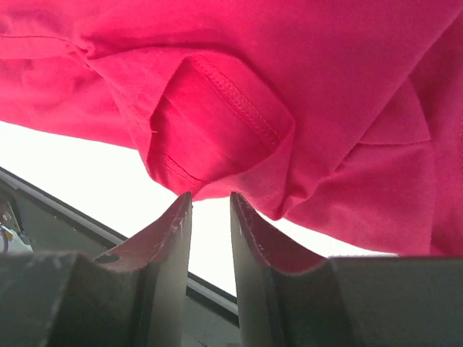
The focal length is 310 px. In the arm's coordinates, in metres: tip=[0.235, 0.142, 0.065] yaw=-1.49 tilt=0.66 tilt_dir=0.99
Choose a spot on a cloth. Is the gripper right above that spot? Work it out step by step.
Cloth: at (300, 92)
Going straight down, the gripper lands at: (225, 185)
Gap right in the image ≈ 0.026 m
Gap up in the image ≈ 0.047 m
Image right, in the arm's axes = (cos(yaw), sin(yaw)) = (cos(-1.49), sin(-1.49)) = (0.081, -0.997)
Image up, in the arm's axes = (-sin(yaw), cos(yaw)) = (0.997, 0.081)
Move = gap right × image right + gap up × image up = 0.026 × (0.081, -0.997) + 0.047 × (0.997, 0.081) = (0.049, -0.022) m
New position = tip + move = (0.235, 0.142) + (0.049, -0.022) = (0.284, 0.120) m
Length of the move = √(0.049² + (-0.022)²) = 0.054 m
Lined up (within 0.02 m)? 0.054 ≥ 0.02, so no
